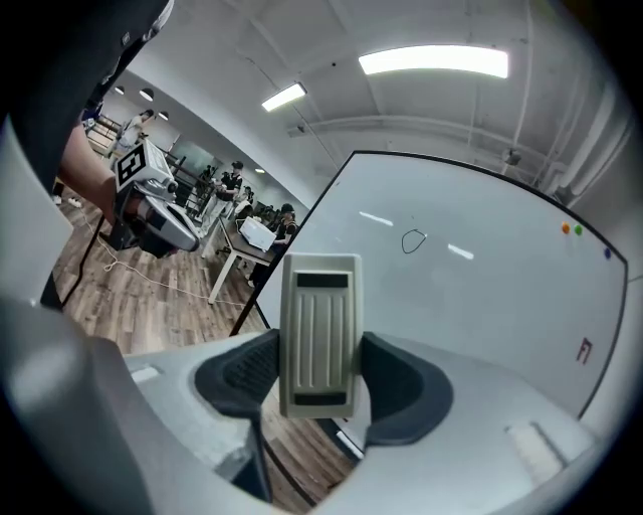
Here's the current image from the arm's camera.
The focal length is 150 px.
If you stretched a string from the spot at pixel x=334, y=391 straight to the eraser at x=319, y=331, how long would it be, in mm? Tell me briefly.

I'd say 40mm.

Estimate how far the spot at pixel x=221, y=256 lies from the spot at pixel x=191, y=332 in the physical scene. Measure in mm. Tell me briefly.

About 1908mm.

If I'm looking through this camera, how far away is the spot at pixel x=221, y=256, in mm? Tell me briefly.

The camera is 2606mm from the spot at pixel x=221, y=256.

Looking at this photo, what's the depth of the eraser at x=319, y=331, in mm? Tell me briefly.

I'd estimate 88mm.

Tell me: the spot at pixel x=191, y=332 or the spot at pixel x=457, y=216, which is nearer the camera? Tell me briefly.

The spot at pixel x=457, y=216 sits closer.

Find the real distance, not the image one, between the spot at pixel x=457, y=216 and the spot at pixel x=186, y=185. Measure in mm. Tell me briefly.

Roughly 5453mm.

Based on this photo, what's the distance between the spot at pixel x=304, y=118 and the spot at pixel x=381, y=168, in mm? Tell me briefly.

It's about 3590mm.

